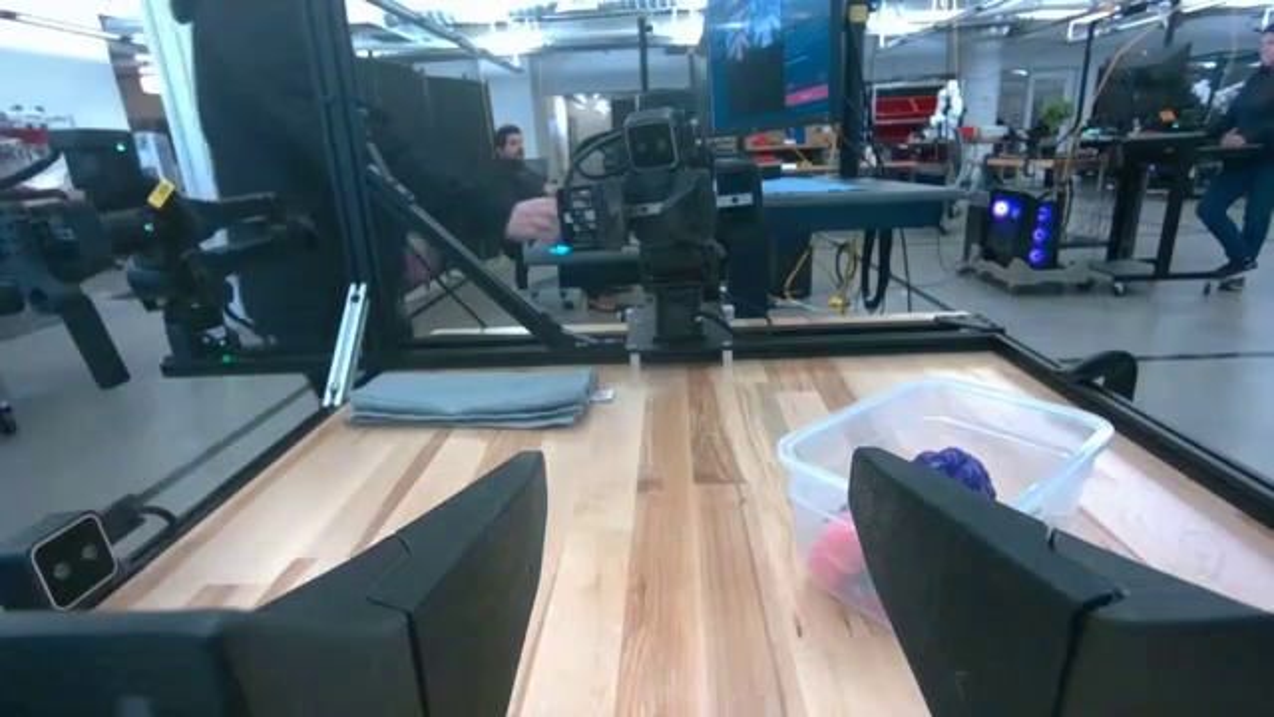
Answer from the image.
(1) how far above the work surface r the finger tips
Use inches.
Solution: 8.1 inches
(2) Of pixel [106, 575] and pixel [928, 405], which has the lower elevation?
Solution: pixel [106, 575]
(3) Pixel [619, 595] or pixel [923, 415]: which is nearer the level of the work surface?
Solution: pixel [619, 595]
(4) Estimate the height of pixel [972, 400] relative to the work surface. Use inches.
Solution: 2.8 inches
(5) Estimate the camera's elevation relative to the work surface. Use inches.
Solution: 10.3 inches
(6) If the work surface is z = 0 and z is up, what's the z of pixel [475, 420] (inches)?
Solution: 0.0 inches
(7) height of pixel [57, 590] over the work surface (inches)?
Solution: 1.2 inches
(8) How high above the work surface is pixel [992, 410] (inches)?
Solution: 2.6 inches
